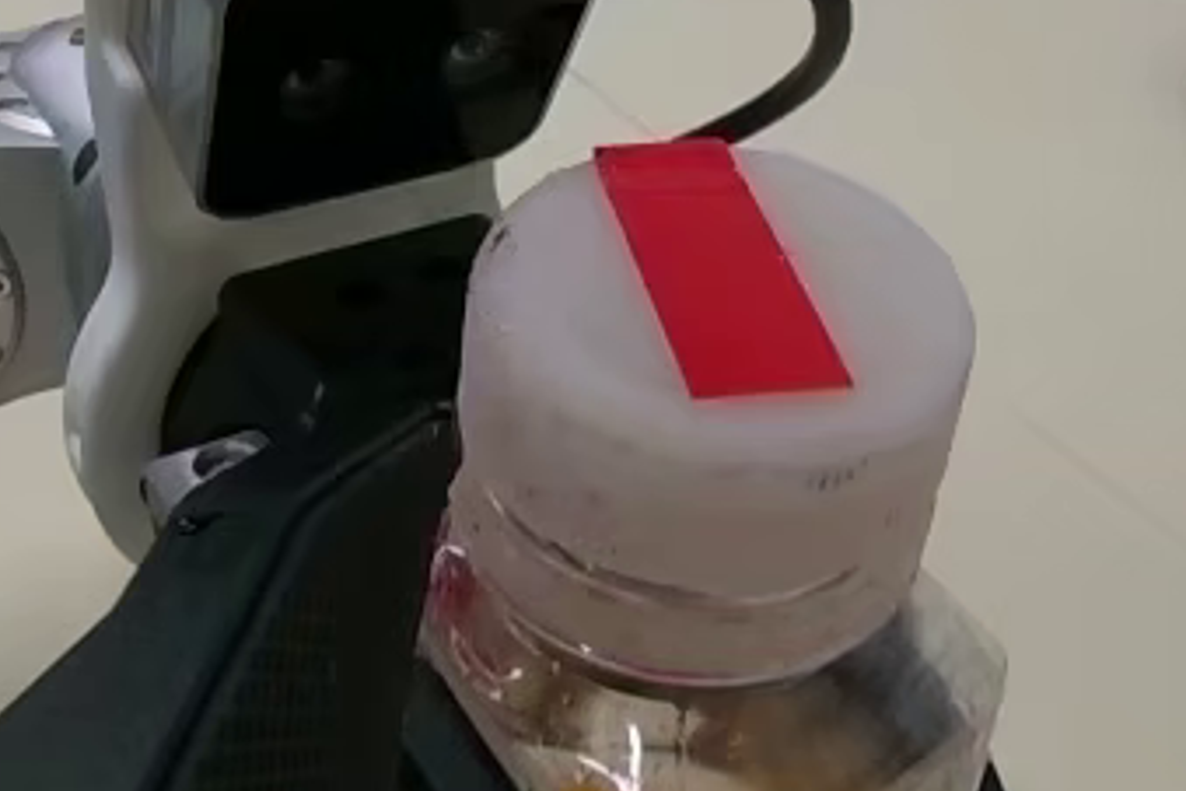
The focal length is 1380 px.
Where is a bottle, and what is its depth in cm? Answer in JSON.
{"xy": [694, 635], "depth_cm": 10.6}
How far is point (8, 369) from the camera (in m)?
0.208
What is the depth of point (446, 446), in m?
0.094
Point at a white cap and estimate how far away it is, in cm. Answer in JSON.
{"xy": [687, 537], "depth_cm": 10.0}
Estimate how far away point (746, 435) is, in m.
0.098
